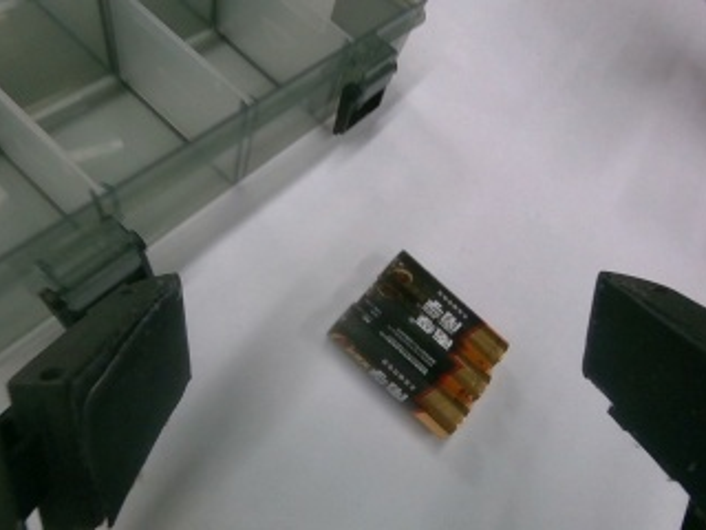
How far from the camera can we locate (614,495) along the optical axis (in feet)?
0.553

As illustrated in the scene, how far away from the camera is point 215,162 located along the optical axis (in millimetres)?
141

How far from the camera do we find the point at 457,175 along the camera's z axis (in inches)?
8.23

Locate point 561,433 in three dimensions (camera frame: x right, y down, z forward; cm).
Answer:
(7.4, 6.0, 17.2)

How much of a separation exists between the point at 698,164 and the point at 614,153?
0.061 metres

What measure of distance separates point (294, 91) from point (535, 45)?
0.603ft

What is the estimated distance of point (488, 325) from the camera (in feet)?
0.539

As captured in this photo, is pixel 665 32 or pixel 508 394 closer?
pixel 508 394

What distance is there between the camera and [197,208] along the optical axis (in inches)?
6.21

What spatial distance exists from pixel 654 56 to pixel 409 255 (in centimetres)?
24.5

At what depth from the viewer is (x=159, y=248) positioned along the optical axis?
154mm

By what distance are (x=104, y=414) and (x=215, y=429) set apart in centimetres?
7.8

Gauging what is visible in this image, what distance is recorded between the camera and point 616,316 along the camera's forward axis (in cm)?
8.9

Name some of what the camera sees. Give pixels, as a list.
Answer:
- open organizer box (38, 166)

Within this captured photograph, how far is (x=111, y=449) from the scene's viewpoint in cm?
6.6

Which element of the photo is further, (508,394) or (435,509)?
(508,394)

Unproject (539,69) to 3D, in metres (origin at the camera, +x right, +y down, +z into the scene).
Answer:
(0.101, -0.106, 0.261)
